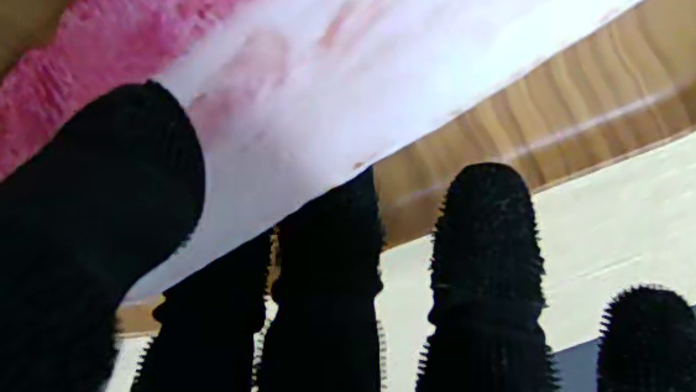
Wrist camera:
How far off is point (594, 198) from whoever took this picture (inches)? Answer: About 9.1in.
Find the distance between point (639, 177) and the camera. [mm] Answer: It's 227mm away.
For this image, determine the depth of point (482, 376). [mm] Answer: Somewhere near 117mm.
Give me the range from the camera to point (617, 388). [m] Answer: 0.122m.
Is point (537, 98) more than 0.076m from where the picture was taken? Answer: yes
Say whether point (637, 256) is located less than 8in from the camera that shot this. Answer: no
